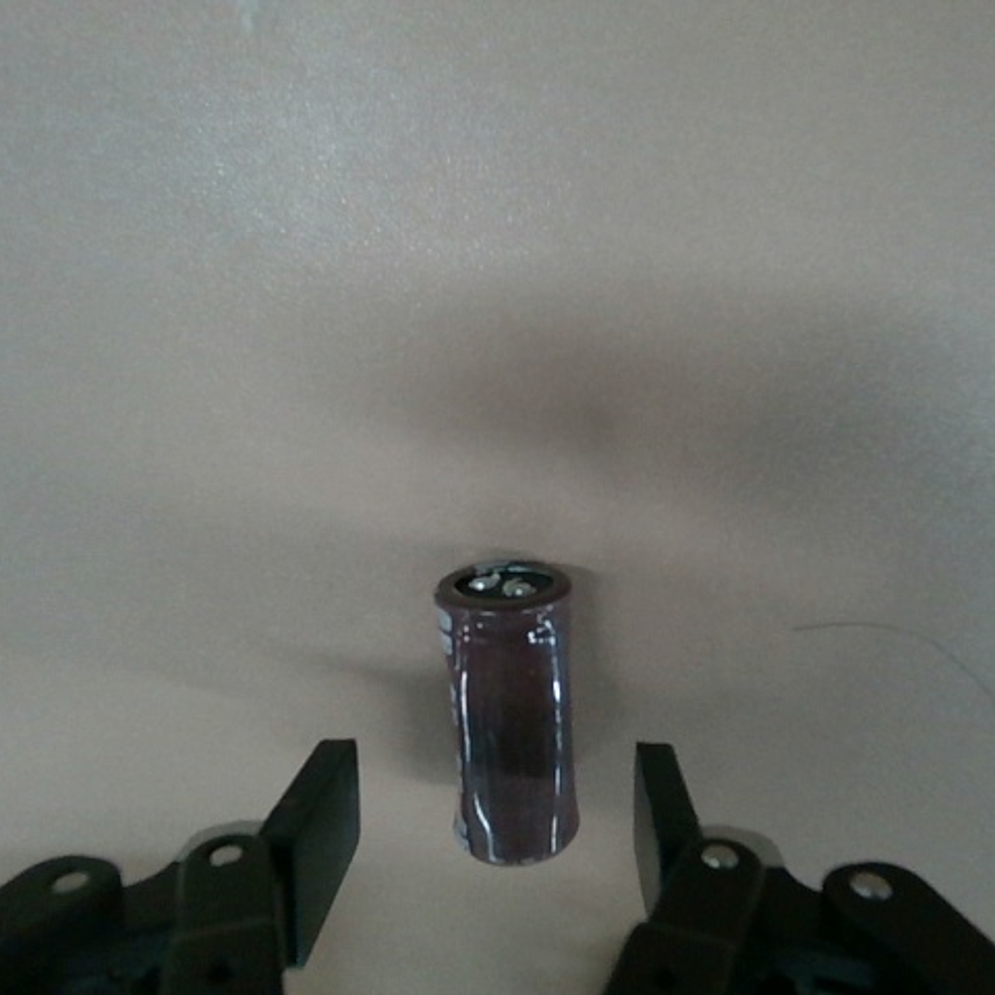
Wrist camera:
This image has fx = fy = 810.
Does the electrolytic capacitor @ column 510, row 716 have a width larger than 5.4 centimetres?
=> No
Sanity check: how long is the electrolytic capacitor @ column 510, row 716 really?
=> 6.5 centimetres
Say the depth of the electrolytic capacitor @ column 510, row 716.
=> 16.3 centimetres
